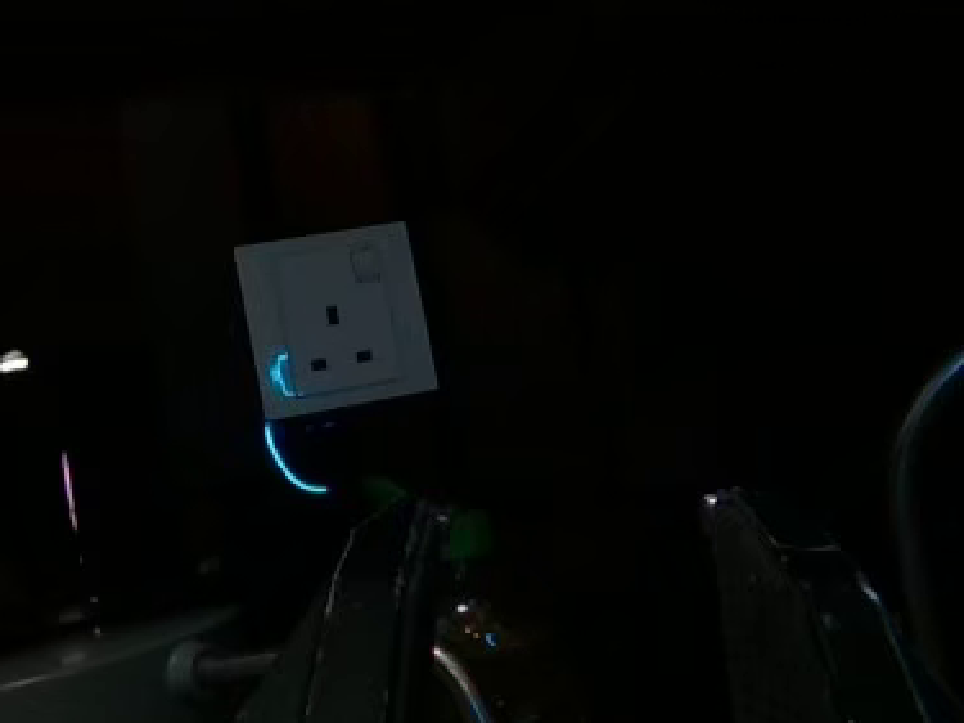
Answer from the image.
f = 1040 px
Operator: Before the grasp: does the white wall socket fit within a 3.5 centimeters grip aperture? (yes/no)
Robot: No.
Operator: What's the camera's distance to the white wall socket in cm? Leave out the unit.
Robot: 50.1
